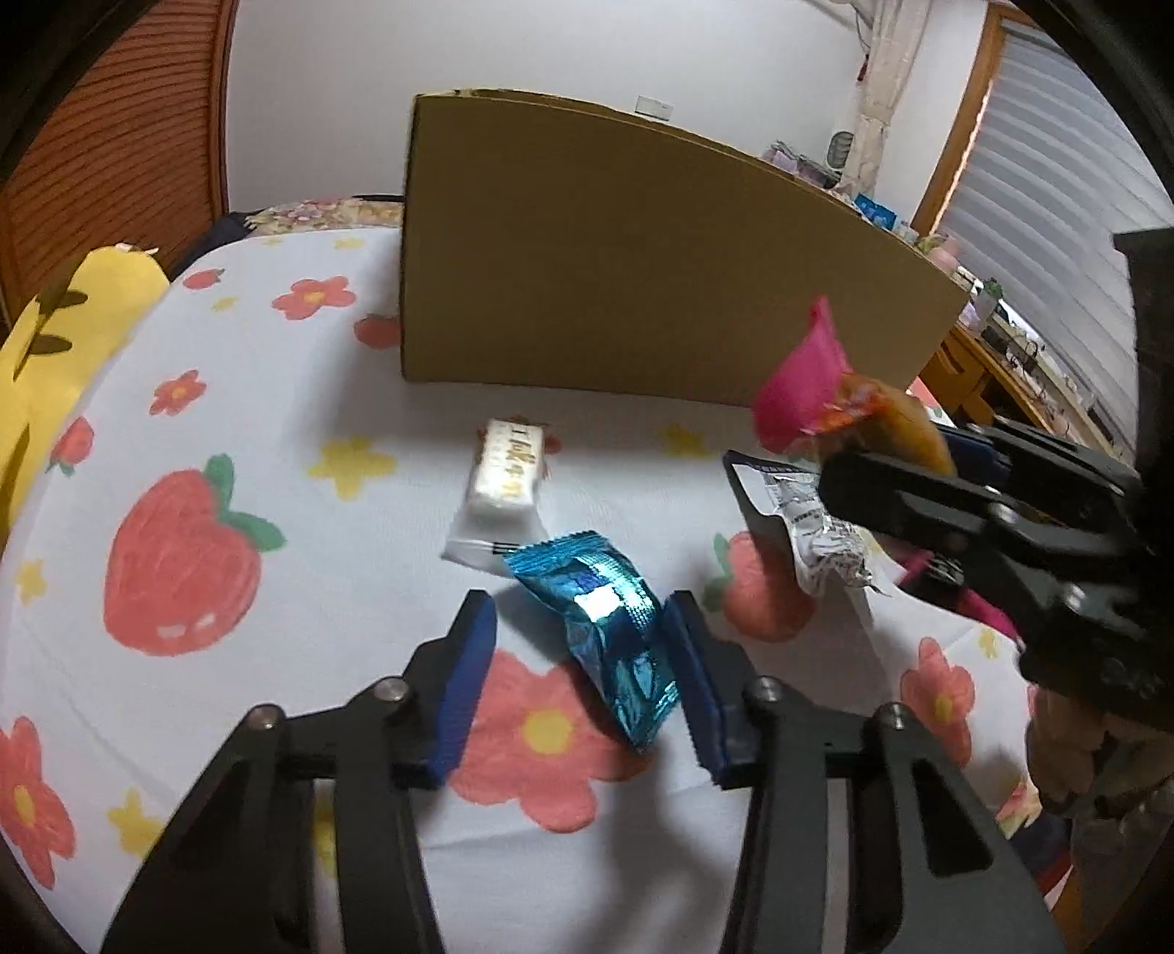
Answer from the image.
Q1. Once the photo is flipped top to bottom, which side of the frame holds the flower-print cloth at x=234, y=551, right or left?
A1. left

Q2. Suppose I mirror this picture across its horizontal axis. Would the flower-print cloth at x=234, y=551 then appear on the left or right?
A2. left

